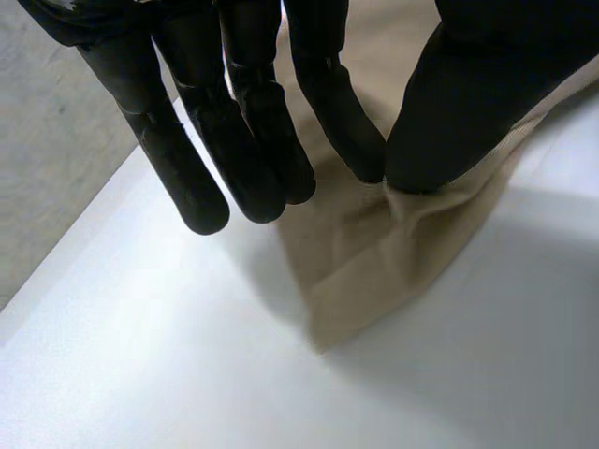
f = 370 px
Tell me how far into the scene the spot at pixel column 80, row 128 sits, measured from the camera. Use centimeters. Tell me briefly.
=> 50.1 centimeters or so.
the spot at pixel column 20, row 154 further than 24 centimeters from cam
=> Yes.
Please tell me the depth of the spot at pixel column 41, row 170 as seen from the camera. Use centimeters. Tell me briefly.
=> About 49.0 centimeters.
Does the spot at pixel column 50, row 143 lie beyond 40 centimeters of the camera?
=> Yes.
distance from camera to the spot at pixel column 60, row 74 in centimeters? Tell me briefly.
=> Roughly 47.4 centimeters from the viewpoint.
I want to know how far the spot at pixel column 50, row 143 is from the spot at pixel column 121, row 127. Use centimeters. Tell me briefly.
=> Somewhere around 9.2 centimeters.
